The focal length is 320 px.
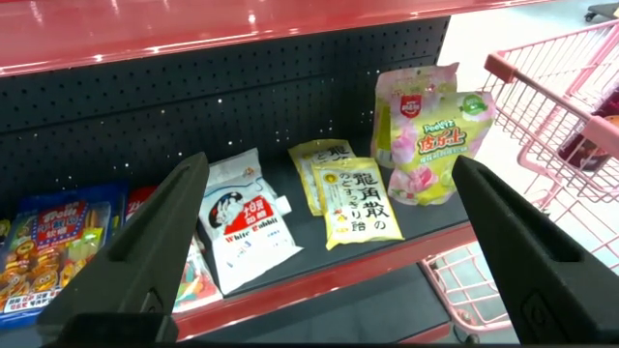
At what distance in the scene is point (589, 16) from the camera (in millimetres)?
2425

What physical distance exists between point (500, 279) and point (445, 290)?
0.886 m

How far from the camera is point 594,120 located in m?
0.429

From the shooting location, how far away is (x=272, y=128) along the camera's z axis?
0.652 m

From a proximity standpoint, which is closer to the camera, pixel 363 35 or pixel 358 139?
pixel 363 35

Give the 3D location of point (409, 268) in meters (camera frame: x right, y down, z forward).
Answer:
(0.293, 0.256, 0.927)

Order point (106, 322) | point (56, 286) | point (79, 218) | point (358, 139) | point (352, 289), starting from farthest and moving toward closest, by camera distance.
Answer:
point (352, 289) → point (358, 139) → point (79, 218) → point (56, 286) → point (106, 322)

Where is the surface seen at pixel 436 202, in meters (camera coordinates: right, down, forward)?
(0.238, 0.041, 0.593)

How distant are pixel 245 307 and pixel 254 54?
419 mm

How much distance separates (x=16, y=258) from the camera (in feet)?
1.584

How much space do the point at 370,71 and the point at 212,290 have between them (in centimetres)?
50.1

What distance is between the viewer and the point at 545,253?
3.21 inches

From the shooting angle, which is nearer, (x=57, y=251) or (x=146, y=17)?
(x=146, y=17)

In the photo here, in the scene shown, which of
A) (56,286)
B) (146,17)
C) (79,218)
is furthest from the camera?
(79,218)

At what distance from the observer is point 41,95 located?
47.9 centimetres

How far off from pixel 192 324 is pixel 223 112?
36.4 centimetres

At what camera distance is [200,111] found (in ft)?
1.901

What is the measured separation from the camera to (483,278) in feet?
3.060

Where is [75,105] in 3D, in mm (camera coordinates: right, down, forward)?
(-374, -120, 503)

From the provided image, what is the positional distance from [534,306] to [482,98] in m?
0.508

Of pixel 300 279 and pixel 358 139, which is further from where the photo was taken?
pixel 358 139

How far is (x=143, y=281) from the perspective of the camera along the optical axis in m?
0.077

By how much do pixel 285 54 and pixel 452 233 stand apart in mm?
437
